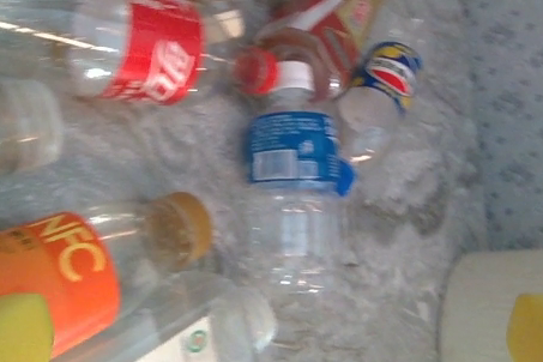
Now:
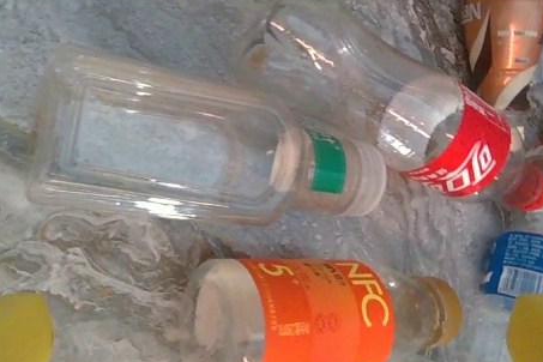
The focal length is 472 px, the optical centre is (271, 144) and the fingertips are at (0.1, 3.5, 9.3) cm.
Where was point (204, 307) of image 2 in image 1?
out of view
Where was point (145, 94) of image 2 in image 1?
out of view
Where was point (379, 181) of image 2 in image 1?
[48, 118]
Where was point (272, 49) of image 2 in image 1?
out of view
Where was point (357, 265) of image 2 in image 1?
[61, 217]
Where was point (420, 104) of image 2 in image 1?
[73, 17]
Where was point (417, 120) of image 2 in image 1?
[77, 35]
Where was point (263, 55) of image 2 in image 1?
out of view
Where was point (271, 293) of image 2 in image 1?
out of view
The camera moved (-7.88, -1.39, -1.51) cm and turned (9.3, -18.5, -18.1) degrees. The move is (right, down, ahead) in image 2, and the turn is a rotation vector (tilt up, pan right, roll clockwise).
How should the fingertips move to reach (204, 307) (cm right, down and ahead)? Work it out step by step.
In image 1: out of view, so can't triangulate
Depth ≈ 21.5 cm
Right of the camera = (x - centre x) * depth / focal length = (204 - 271) * 21.5 / 472 = -3.1 cm
Down from the camera = (y - centre y) * depth / focal length = (307 - 144) * 21.5 / 472 = 7.4 cm
Offset = (right, down, depth) - fingertips = (-3.1, 7.4, 21.5) - (0.1, 3.5, 9.3) = (-3.2, 3.9, 12.2) cm
Between the fingers? no
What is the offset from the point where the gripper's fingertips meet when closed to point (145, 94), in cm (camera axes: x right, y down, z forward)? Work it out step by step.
In image 1: out of view, so can't triangulate
Depth ≈ 17.2 cm
Right of the camera = (x - centre x) * depth / focal length = (145 - 271) * 17.2 / 472 = -4.6 cm
Down from the camera = (y - centre y) * depth / focal length = (94 - 144) * 17.2 / 472 = -1.8 cm
Offset = (right, down, depth) - fingertips = (-4.6, -1.8, 17.2) - (0.1, 3.5, 9.3) = (-4.7, -5.3, 7.9) cm
Between the fingers? no
